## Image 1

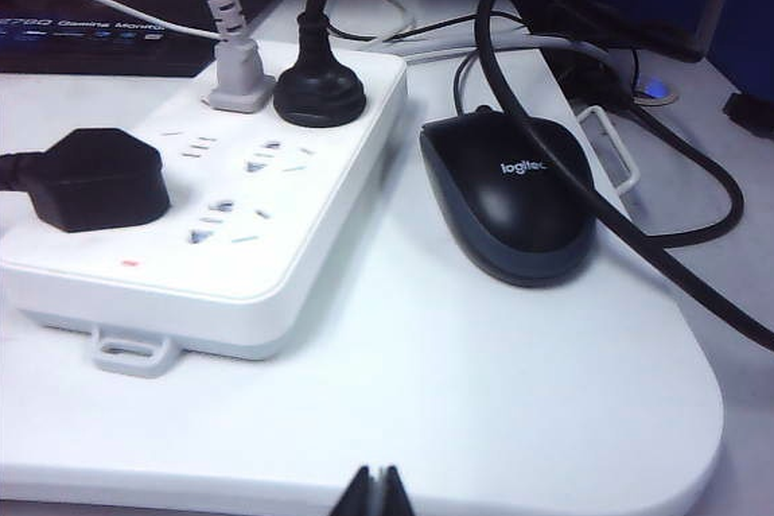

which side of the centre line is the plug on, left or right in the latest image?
Left
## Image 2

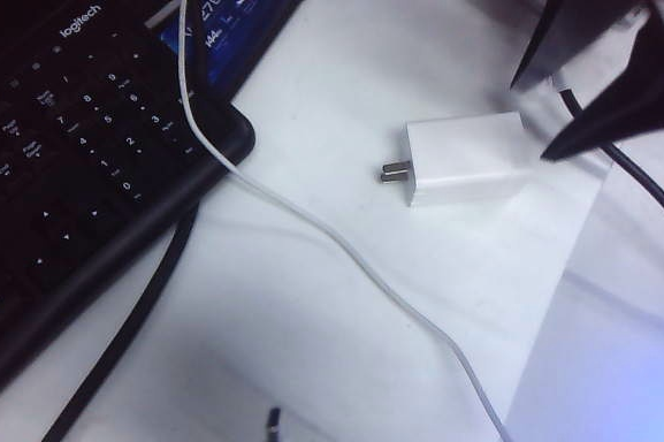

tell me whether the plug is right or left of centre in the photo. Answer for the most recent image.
Right
